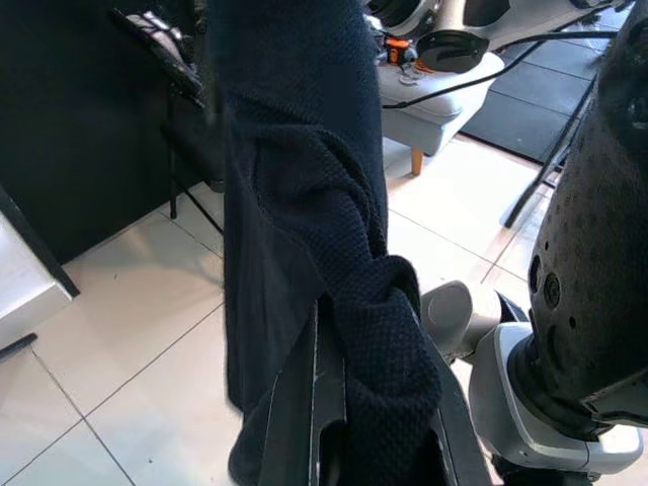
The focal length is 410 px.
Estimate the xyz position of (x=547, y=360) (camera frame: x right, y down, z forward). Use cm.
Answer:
(14.7, 7.9, 27.0)

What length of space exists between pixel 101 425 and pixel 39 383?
0.190 m

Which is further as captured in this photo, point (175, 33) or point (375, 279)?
point (175, 33)

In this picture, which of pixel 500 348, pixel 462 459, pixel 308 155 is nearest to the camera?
pixel 462 459

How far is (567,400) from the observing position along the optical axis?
28.1cm

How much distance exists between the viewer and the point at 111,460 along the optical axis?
2.986ft

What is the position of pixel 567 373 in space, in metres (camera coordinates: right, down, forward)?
(0.149, 0.081, 0.250)

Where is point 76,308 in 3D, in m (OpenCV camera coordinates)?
(-0.669, 0.179, 1.099)

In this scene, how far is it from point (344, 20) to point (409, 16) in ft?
0.975

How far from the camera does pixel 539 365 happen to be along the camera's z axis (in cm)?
29.7

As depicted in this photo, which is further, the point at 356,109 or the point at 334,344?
the point at 356,109

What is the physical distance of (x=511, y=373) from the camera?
32.6 centimetres

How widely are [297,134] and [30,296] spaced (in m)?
1.204

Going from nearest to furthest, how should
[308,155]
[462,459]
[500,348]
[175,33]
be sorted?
[462,459]
[308,155]
[500,348]
[175,33]

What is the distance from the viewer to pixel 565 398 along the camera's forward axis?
27.8cm

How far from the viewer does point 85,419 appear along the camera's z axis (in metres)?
0.946

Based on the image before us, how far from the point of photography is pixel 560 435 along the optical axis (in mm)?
305

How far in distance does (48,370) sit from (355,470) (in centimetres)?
119.0

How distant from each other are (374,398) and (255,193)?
0.215ft

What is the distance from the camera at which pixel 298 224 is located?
8.6 cm

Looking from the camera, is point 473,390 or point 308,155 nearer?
point 308,155

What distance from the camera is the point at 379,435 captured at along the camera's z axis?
0.205 ft

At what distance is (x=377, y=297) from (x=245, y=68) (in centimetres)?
8.0
